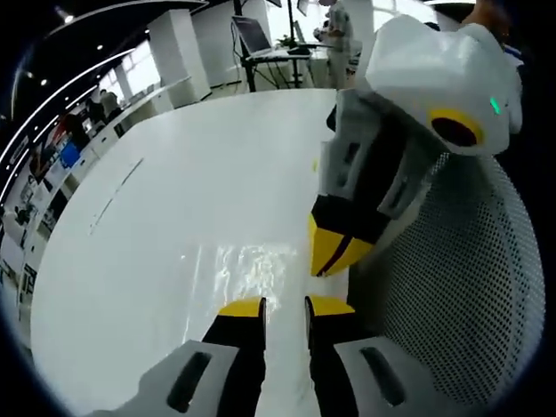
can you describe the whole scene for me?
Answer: a gripper with yellow and black tips is held over a white surface with a shiny clear plastic packet on it. a second gripper with a white body and a small green light comes in from the right, next to a grey mesh container. behind the table is a bright room with a laptop on a stand, long counters and a few people.
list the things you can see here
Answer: there's a white table, grippers with black and yellow tips, a clear plastic packet, a grey mesh container, a laptop on a stand and some people in the background.
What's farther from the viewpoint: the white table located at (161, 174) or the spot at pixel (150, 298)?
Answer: The white table located at (161, 174)
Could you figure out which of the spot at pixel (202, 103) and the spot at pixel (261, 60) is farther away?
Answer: The spot at pixel (202, 103)
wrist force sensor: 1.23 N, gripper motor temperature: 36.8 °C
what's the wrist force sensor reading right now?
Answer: the wrist force sensor reads 1.23 N.
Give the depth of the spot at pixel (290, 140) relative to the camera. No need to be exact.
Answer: 38 centimetres
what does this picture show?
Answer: it's a wide-angle view from a gripper over a white table, with another robot gripper with yellow tips, a clear plastic bag and a mesh container nearby.
